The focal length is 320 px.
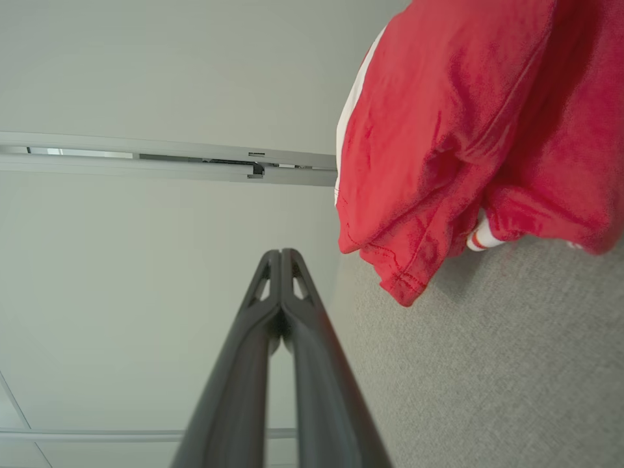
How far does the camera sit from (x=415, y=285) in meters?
0.177

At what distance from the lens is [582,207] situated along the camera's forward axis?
0.120 meters

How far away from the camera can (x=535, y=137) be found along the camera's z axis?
136 mm

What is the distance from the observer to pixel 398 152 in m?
0.162

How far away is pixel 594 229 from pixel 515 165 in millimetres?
40

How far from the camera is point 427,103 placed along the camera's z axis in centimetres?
13.9

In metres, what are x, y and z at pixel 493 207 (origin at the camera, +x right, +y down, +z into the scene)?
(0.081, -0.012, 0.154)

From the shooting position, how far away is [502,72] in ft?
0.386

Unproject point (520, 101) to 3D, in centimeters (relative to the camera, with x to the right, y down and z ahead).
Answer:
(7.3, -4.7, 12.0)

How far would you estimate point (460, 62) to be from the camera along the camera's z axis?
0.127 metres

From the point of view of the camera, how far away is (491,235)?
0.502 ft

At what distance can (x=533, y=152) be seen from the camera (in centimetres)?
13.7

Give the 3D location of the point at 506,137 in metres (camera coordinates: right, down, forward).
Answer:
(0.071, -0.036, 0.126)

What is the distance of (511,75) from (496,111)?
12mm

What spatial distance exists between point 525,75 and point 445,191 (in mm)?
51
